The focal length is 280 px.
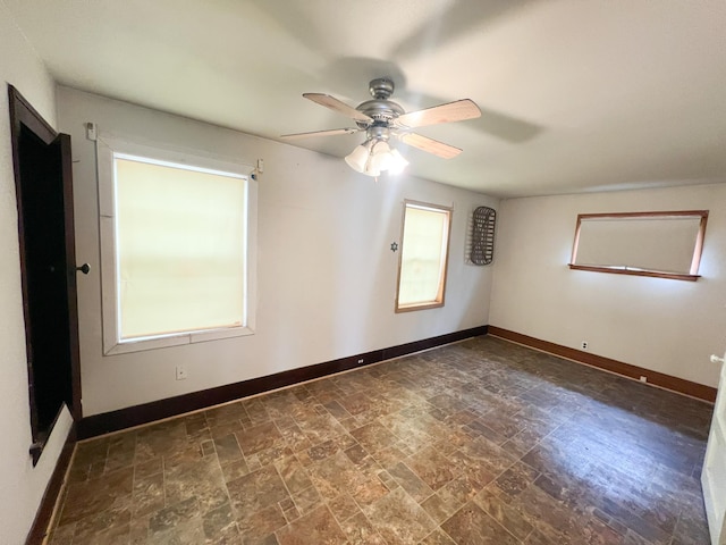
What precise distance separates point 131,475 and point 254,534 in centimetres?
93

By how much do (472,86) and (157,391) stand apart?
2985mm

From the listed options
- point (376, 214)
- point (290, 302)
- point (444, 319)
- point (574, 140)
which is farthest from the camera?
point (444, 319)

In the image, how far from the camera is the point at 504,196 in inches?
184

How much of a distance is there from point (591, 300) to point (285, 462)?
4.24 meters

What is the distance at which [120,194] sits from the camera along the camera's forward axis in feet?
6.57

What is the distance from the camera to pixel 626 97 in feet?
4.90

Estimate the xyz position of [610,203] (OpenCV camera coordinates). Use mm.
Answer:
(3219, -891, 3699)

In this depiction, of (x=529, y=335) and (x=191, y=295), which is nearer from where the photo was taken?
(x=191, y=295)

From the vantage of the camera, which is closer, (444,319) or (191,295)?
(191,295)

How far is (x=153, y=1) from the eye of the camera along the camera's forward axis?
1065 millimetres

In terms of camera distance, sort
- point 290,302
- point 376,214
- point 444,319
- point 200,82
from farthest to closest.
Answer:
point 444,319 → point 376,214 → point 290,302 → point 200,82

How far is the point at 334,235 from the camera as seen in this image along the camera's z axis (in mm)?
3016

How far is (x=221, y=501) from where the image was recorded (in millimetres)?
1603

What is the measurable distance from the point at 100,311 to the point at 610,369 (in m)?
5.43

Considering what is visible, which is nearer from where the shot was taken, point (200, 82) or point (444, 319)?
point (200, 82)

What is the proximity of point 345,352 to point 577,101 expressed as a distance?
2.89 metres

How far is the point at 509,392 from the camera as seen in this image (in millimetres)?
3021

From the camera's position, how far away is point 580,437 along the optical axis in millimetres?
2344

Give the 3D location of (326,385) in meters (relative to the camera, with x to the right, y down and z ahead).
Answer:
(-0.38, 1.17, 2.96)

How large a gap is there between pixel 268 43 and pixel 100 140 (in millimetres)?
1468

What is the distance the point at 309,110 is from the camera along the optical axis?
74.7 inches

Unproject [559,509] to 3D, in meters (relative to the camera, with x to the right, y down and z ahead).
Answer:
(1.16, 1.39, 1.68)
